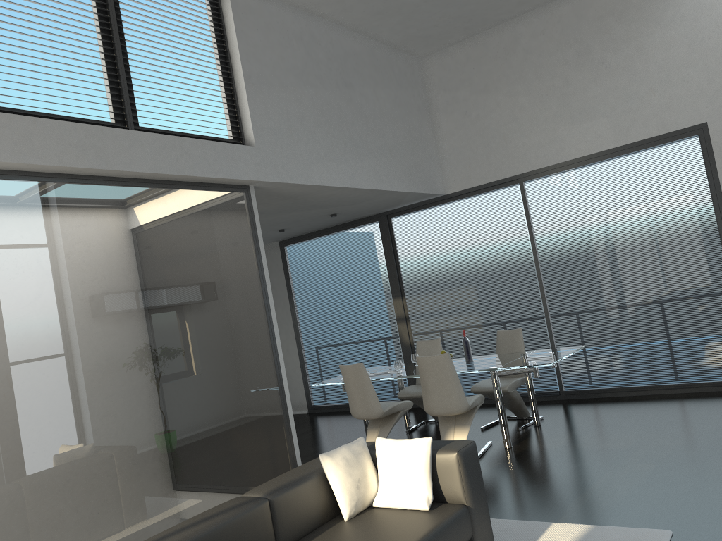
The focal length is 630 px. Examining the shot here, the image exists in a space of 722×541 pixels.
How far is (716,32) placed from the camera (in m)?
6.17

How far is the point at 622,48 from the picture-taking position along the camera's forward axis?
668cm

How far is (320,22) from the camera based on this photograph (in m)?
6.44

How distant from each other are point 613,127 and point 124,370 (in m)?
5.52

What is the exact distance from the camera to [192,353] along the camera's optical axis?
15.2ft

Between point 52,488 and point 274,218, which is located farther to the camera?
point 274,218

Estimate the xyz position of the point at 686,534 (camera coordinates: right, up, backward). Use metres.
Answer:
(1.74, -1.42, -3.35)

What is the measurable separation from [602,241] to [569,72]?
76.5 inches

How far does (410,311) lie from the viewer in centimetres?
843

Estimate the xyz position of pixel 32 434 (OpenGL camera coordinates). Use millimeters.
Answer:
(-1910, -958, -3638)

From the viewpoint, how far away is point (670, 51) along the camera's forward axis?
6.42m

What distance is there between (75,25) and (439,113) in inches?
186

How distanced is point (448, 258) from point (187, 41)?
426 cm

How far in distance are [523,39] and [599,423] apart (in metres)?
4.39

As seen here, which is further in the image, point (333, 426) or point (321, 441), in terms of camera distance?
point (333, 426)

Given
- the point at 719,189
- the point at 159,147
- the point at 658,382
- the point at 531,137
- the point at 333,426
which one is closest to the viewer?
the point at 159,147

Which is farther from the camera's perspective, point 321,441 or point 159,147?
point 321,441

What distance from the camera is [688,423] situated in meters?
5.41

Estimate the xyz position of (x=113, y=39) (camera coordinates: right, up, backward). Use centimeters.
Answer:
(-179, 167, -452)

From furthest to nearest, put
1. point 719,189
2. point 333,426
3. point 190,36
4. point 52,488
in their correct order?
point 333,426
point 719,189
point 190,36
point 52,488

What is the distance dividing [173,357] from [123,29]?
97.0 inches

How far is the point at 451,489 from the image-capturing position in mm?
3365

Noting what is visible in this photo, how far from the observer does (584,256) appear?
7.05 m
